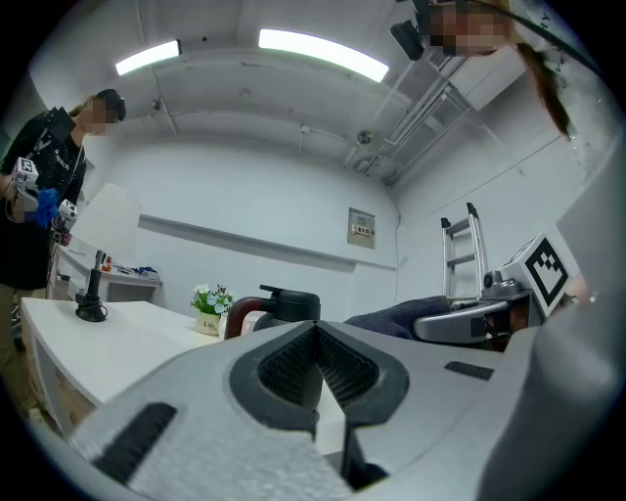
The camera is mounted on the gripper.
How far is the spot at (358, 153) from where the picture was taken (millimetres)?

2126 millimetres

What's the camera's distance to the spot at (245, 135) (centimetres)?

190.1 centimetres

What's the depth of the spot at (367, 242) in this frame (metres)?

2.099 metres

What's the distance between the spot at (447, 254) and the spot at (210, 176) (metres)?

3.073 metres

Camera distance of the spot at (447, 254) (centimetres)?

129.7 centimetres

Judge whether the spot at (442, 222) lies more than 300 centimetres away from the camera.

No

